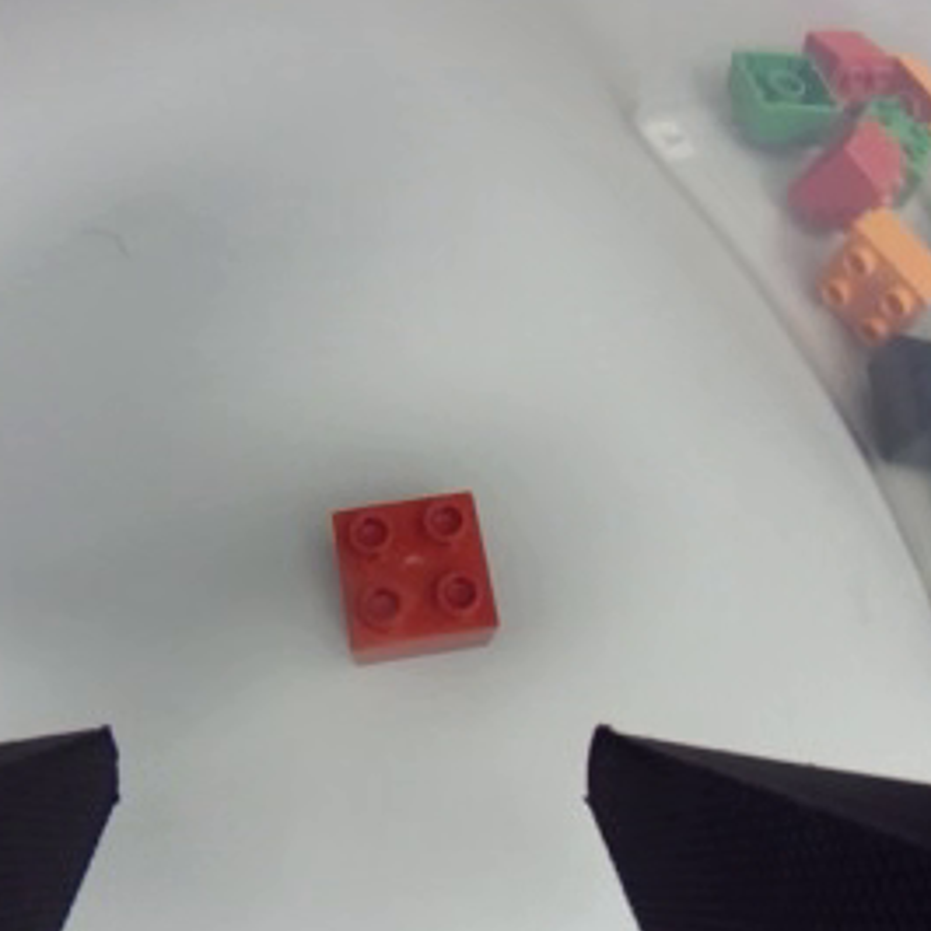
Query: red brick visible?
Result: yes
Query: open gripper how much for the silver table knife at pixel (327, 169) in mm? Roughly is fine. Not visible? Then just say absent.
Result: absent
